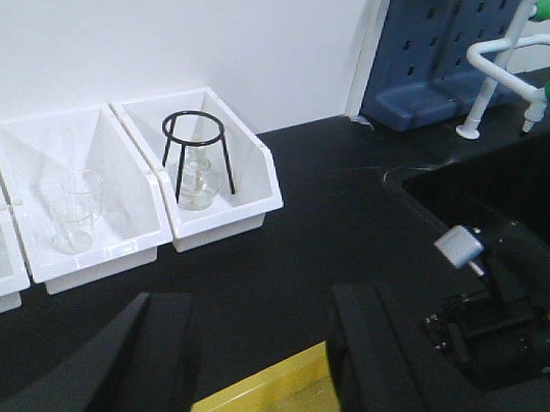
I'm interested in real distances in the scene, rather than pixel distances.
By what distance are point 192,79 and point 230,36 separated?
84mm

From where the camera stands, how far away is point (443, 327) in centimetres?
41.3

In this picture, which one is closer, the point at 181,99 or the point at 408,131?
the point at 181,99

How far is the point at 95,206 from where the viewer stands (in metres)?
0.689

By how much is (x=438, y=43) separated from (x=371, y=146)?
0.252m

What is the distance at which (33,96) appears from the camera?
63.8 cm

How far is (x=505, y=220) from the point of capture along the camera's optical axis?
1.117 m

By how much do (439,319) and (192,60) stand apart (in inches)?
19.86

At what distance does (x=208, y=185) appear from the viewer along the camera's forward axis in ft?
2.393

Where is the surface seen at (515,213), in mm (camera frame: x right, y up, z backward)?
(534, -17, -1142)

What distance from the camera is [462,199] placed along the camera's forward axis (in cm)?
98.6

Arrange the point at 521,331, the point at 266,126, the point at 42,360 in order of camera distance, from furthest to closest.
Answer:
the point at 266,126, the point at 42,360, the point at 521,331

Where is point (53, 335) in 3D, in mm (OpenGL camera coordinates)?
(-237, -138, -543)

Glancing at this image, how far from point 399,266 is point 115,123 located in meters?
0.427

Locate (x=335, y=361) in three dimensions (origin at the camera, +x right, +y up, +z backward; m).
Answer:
(0.012, -0.032, -0.105)

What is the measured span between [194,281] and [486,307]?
0.347 metres

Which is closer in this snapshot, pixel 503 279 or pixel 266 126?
pixel 503 279

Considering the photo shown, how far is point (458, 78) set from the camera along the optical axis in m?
1.062

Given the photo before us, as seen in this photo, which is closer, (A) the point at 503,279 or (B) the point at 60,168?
(A) the point at 503,279

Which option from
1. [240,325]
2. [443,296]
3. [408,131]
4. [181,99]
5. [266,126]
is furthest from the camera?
[408,131]

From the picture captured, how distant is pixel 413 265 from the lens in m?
0.699

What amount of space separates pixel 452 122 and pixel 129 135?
2.131 ft

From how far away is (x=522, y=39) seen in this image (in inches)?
34.38
